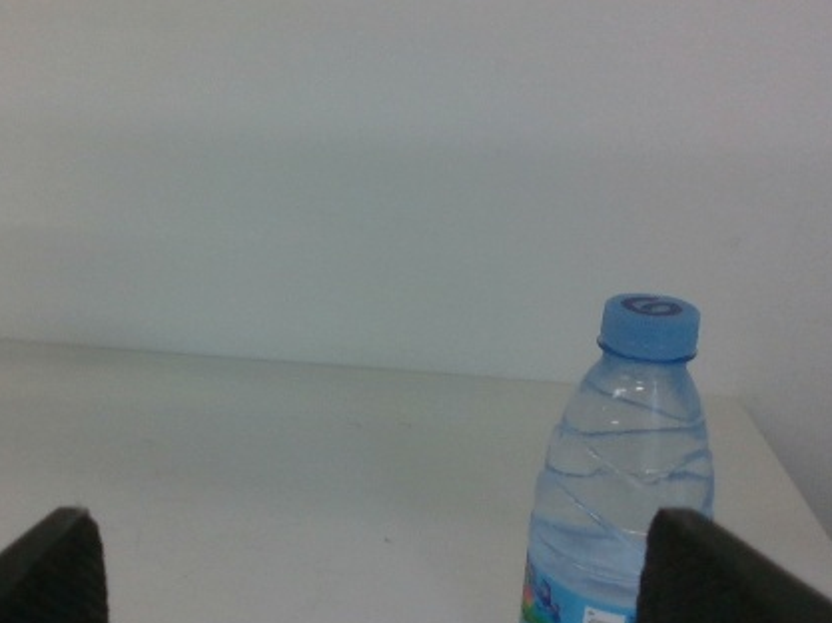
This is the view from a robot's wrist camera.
Check the distance from my fingertips to the blue cap.
[A] 21 cm
[B] 7 cm
[C] 12 cm
A
